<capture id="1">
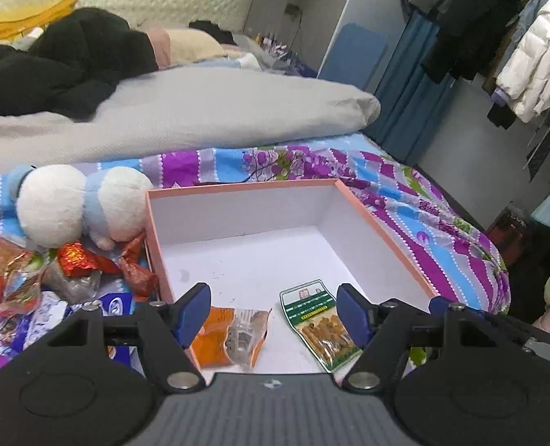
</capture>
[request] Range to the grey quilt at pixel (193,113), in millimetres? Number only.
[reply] 682
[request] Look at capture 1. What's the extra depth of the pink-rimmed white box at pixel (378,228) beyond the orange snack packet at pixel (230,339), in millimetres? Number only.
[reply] 127
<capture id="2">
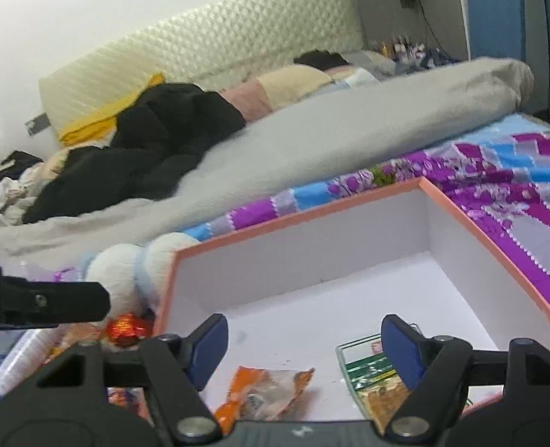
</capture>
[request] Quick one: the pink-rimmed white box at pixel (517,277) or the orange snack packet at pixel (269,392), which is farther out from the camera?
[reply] orange snack packet
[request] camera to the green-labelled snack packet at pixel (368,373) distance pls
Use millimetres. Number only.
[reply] 349
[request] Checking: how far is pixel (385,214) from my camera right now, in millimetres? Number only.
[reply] 453
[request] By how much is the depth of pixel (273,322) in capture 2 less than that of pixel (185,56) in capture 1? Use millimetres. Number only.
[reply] 529
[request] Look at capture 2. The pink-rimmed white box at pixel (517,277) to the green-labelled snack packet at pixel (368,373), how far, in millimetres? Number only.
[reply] 180
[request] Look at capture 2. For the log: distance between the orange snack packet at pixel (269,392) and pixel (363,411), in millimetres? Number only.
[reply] 94
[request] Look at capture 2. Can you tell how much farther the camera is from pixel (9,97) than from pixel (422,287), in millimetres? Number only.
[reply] 1238
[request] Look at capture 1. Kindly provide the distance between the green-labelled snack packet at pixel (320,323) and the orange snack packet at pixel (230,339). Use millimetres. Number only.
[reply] 154
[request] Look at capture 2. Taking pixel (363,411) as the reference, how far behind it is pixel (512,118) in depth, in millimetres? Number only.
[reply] 470
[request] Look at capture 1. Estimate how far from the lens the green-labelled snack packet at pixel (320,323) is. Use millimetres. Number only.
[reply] 443
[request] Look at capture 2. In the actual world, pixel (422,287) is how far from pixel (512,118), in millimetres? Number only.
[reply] 665
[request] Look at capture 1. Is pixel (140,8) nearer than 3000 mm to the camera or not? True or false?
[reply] true
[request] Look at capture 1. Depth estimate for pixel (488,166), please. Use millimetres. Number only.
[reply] 1868
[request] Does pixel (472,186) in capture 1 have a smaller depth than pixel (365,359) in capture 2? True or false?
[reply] false
